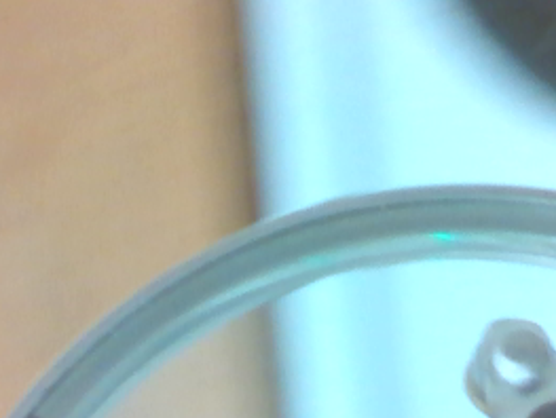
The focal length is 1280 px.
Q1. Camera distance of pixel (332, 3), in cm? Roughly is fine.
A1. 38 centimeters or so.

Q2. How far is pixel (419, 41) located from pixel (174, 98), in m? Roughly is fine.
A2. Best guess: 0.07 meters.

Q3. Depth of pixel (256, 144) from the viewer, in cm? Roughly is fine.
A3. I'd say 37 centimeters.

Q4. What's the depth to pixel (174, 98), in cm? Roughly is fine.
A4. It's about 37 centimeters away.

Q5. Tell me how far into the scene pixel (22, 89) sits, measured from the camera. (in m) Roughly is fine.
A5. Pixel (22, 89) sits about 0.37 meters away.

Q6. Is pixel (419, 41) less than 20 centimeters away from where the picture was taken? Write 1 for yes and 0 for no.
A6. 0

